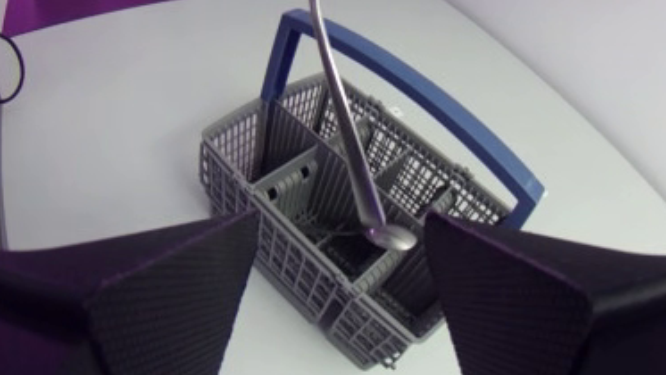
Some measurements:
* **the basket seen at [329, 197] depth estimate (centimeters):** 34.8
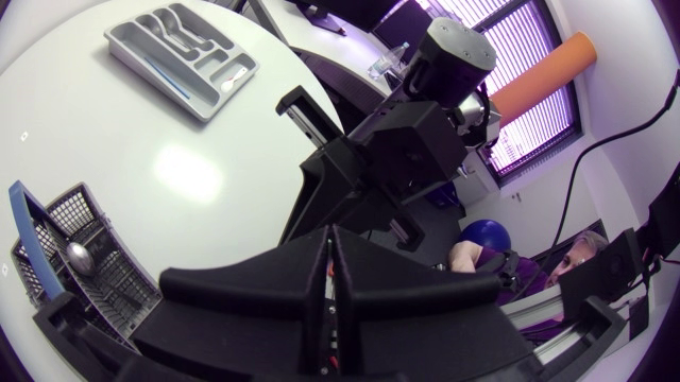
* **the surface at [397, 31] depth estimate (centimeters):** 142.8
